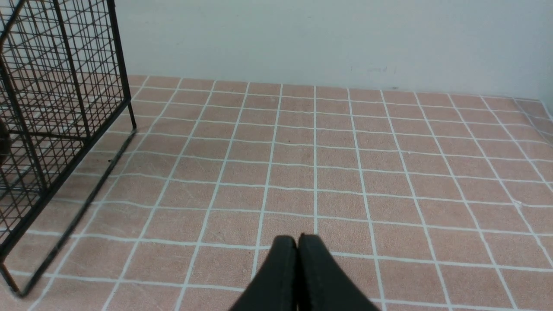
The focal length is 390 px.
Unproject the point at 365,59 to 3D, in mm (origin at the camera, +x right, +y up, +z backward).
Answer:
(117, 150, -570)

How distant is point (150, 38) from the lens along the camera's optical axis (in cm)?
56.2

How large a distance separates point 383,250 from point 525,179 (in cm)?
21.2

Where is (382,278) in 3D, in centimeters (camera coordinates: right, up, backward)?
(7.8, -9.2, -31.1)

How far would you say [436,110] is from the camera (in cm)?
55.1

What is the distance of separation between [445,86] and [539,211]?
260mm

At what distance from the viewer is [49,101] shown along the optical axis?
0.493 m

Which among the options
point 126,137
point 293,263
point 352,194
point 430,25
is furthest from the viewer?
point 430,25

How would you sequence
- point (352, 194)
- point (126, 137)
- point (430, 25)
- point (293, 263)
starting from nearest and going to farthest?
1. point (293, 263)
2. point (352, 194)
3. point (126, 137)
4. point (430, 25)

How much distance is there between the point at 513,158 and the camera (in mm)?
465

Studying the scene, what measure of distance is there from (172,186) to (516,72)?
0.511 meters

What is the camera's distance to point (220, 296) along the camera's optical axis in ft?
0.949

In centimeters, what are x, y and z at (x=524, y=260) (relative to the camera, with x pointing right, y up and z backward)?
(20.4, -8.3, -33.5)

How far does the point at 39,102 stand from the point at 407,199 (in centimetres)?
44.8

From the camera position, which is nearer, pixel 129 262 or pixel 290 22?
pixel 129 262

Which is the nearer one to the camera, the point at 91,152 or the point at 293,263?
the point at 293,263

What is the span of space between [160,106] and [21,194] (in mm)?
211

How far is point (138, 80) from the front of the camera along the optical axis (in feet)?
1.907

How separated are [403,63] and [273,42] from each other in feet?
0.625

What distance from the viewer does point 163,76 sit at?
0.595 meters

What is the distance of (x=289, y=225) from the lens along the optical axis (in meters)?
0.354

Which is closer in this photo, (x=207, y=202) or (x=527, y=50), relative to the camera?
(x=207, y=202)

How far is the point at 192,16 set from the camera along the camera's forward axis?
0.541m
